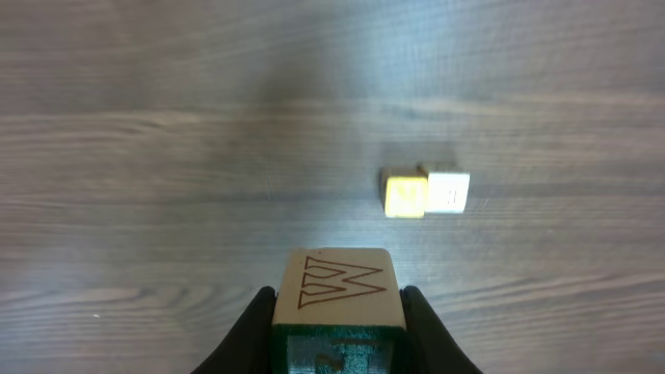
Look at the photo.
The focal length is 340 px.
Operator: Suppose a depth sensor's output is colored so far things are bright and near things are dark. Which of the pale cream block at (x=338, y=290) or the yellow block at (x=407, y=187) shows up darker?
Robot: the pale cream block
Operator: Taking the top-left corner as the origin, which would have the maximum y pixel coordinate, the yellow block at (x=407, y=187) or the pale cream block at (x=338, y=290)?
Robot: the pale cream block
